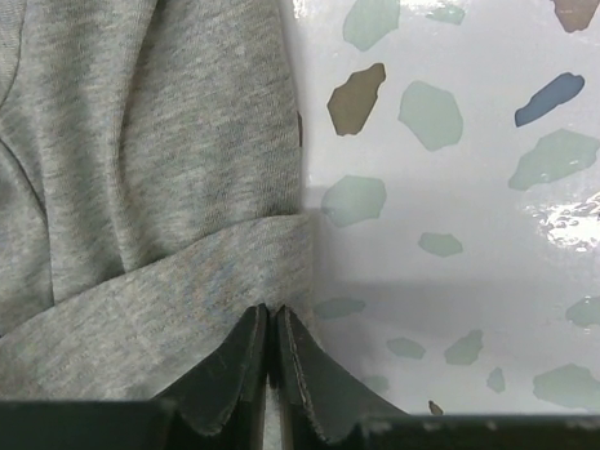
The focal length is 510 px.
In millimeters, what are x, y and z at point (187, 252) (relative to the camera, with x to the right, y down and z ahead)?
(-34, 8, 151)

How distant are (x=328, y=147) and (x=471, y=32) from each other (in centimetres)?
4.5

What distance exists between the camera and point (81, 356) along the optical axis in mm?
163

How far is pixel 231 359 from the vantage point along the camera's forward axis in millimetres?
100

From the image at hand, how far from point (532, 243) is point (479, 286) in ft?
0.06

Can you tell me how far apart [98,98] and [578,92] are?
12.4cm

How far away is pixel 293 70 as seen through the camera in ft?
0.46

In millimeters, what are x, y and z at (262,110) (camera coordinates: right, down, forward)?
(-11, -32, 143)

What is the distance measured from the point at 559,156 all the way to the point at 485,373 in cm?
6.6

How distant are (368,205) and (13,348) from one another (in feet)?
0.42

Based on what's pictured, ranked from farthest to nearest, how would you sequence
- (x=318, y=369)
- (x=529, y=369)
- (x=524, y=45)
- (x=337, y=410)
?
(x=529, y=369)
(x=524, y=45)
(x=318, y=369)
(x=337, y=410)

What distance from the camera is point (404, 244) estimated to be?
146 mm

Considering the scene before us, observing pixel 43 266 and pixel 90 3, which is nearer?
pixel 90 3

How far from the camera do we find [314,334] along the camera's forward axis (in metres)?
0.12

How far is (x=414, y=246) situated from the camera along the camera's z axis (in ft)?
0.48

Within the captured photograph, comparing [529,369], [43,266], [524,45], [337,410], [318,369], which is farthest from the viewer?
[43,266]

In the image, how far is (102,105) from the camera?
145 millimetres

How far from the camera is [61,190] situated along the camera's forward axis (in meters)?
0.15

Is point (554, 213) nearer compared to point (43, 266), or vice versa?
point (554, 213)

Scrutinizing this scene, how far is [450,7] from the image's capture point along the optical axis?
12.5 centimetres

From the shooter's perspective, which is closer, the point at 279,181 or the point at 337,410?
the point at 337,410

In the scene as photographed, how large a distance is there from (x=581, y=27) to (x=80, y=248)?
147mm

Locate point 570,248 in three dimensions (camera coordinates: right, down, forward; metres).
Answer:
(0.070, 0.006, 0.133)
